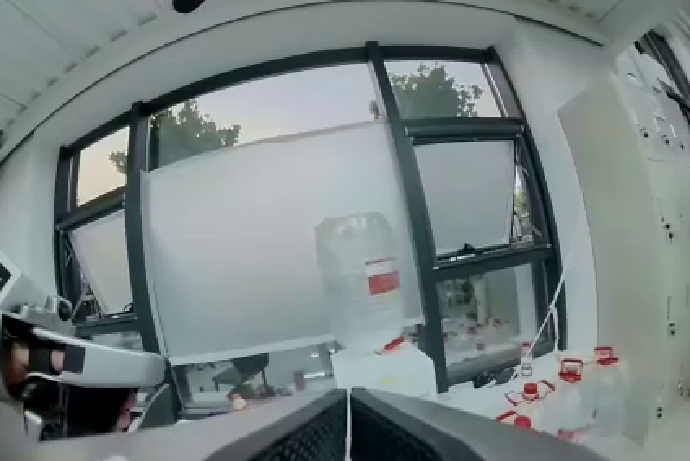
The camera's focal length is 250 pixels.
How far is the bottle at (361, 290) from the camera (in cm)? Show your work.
Physical size ≈ 42.1 cm
Opposite edges: (351, 215), (370, 351)
Size in the image = √((370 - 351)² + (351 - 215)²) = 137 px
Depth = focal length × physical size / size in the image = 250 × 42.1 / 137 = 76.8 cm
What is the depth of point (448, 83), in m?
1.438
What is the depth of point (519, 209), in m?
1.527
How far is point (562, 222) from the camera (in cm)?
121.4
